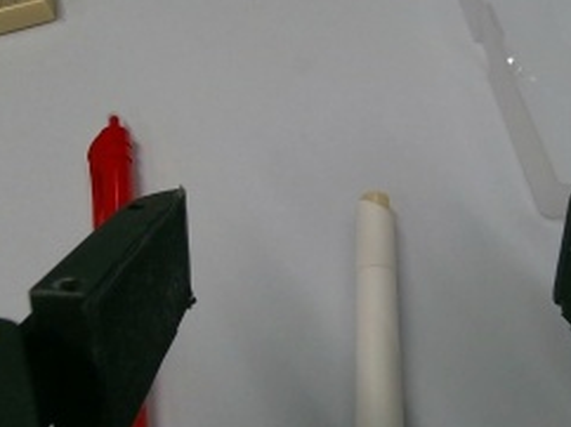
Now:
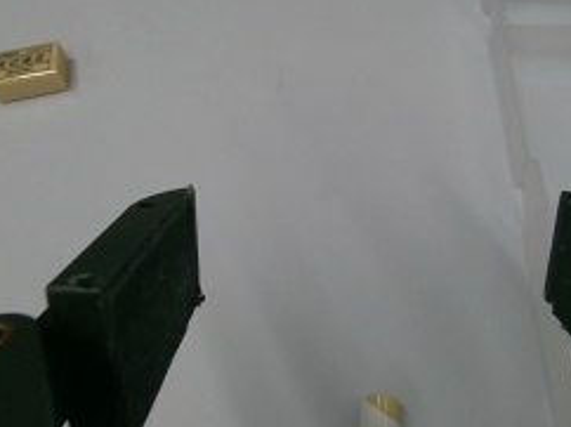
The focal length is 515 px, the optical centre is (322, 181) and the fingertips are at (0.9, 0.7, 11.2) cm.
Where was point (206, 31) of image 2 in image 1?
out of view
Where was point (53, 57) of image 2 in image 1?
out of view
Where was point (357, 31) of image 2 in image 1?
out of view
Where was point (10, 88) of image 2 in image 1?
[1, 22]
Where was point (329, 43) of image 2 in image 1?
out of view
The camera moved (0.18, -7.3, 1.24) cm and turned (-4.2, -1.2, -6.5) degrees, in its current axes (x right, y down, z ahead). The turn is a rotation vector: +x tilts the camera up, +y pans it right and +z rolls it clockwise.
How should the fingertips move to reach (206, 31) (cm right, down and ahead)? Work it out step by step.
Same point in image 1: out of view, so can't triangulate
Depth by eye ≈ 26.4 cm
Right of the camera = (x - centre x) * depth / focal length = (206 - 322) * 26.4 / 515 = -5.9 cm
Down from the camera = (y - centre y) * depth / focal length = (31 - 181) * 26.4 / 515 = -7.7 cm
From the fingertips = (right, down, depth) - fingertips = (-5.9, -7.7, 26.4) - (0.9, 0.7, 11.2) = (-6.8, -8.4, 15.2) cm
Between the fingers? no
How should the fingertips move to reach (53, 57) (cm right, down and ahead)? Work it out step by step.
Same point in image 1: out of view, so can't triangulate
Depth by eye ≈ 24.0 cm
Right of the camera ≈ -12.7 cm
Down from the camera ≈ -5.8 cm
From the fingertips = (right, down, depth) - fingertips = (-12.7, -5.8, 24.0) - (0.9, 0.7, 11.2) = (-13.6, -6.5, 12.8) cm
Between the fingers? no
